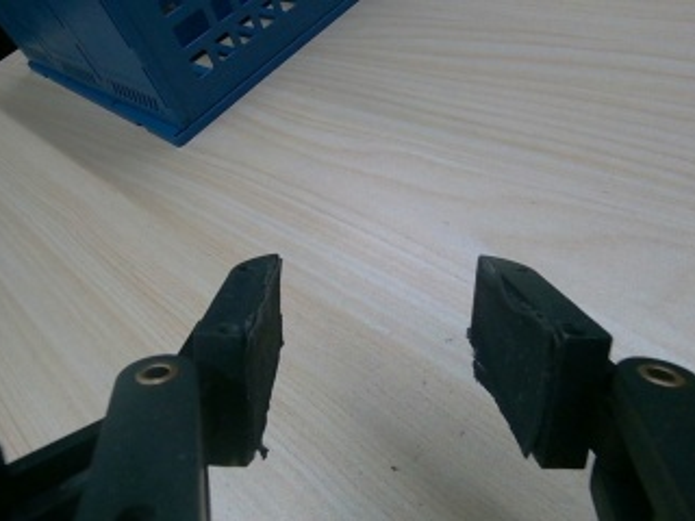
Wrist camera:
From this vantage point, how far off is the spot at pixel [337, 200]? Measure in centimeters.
20.8 centimeters.
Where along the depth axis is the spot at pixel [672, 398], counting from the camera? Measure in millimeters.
63 millimeters.
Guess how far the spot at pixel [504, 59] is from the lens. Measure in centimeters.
23.9 centimeters.
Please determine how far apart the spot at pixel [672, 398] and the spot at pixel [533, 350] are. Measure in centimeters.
1.9 centimeters.
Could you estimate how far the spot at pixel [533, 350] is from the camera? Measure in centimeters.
7.5 centimeters.
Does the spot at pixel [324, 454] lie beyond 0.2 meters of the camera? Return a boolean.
False
